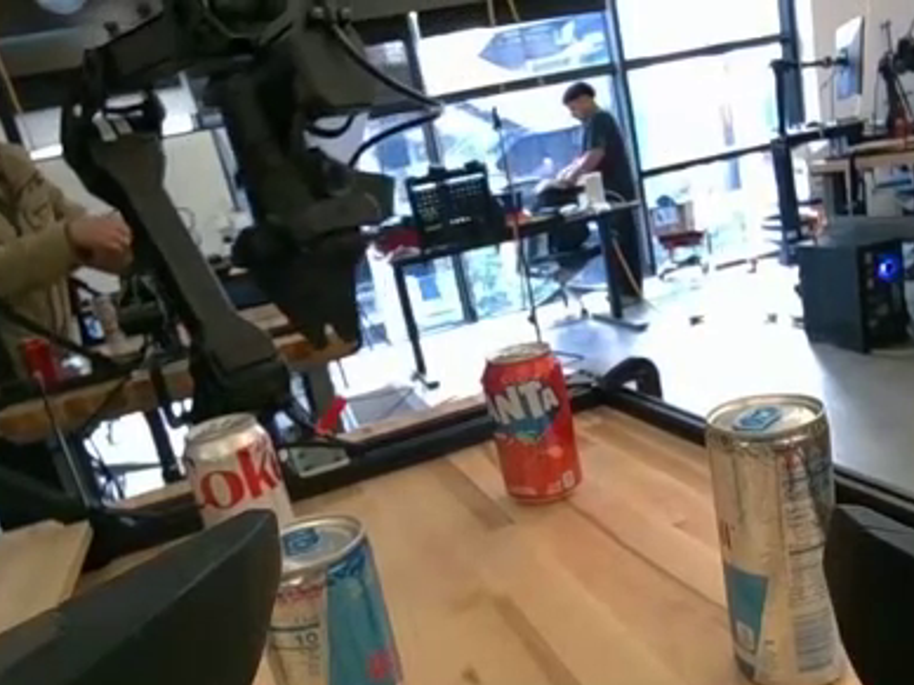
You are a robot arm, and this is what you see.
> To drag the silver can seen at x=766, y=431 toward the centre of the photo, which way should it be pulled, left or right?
Left.
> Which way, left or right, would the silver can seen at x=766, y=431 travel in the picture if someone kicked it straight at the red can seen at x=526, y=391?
Left.
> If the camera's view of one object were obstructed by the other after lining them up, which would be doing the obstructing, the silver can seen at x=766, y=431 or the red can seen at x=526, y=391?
The silver can.
